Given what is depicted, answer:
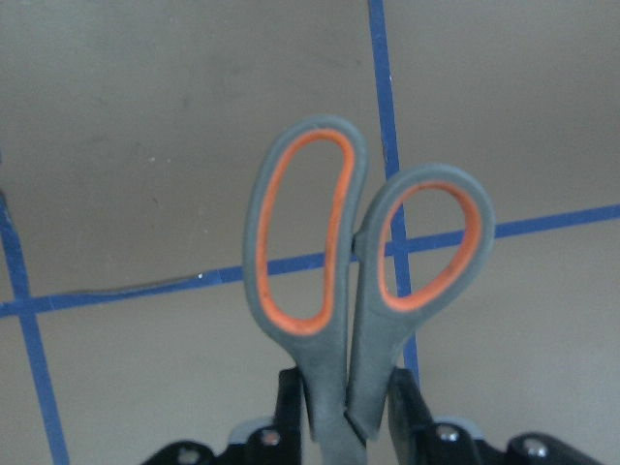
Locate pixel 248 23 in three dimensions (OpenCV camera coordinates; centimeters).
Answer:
(-3.7, -12.5, 26.7)

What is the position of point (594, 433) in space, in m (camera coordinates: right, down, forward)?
(0.213, 0.150, 0.336)

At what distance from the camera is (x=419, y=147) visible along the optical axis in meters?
0.292

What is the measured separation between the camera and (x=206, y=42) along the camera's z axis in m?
0.265

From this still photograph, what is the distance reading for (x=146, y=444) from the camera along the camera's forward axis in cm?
29.2

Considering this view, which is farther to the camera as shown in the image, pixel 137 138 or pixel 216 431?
pixel 216 431

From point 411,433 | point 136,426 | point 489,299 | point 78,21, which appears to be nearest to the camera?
point 411,433

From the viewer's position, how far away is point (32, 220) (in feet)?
0.868

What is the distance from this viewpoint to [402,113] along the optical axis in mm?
287

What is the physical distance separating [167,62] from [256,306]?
0.179 meters

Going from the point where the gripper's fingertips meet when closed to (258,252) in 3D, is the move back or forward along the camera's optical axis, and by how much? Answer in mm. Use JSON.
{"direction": "forward", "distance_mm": 109}

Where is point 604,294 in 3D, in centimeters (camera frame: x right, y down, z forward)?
(21.1, 4.3, 32.1)

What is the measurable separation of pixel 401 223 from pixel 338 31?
12.6 cm

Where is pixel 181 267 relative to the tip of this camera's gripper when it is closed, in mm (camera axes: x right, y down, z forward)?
(-93, -37, 120)

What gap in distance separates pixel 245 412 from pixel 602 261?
26.9cm

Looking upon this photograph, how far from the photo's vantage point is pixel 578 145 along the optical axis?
1.001ft

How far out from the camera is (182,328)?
0.285 metres

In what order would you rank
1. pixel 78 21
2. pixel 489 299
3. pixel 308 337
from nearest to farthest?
1. pixel 308 337
2. pixel 78 21
3. pixel 489 299

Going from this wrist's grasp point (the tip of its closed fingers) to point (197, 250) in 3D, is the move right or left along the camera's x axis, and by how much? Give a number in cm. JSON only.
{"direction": "left", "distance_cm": 8.3}

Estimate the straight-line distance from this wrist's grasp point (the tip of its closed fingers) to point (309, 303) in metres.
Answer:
0.136

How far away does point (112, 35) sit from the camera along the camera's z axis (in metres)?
0.258

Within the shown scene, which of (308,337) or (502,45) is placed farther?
(502,45)

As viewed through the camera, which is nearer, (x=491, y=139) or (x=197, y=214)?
(x=197, y=214)

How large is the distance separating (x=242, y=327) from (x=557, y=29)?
0.932ft

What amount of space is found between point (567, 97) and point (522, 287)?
132 mm

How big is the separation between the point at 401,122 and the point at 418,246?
82mm

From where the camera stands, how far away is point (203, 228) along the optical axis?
279mm
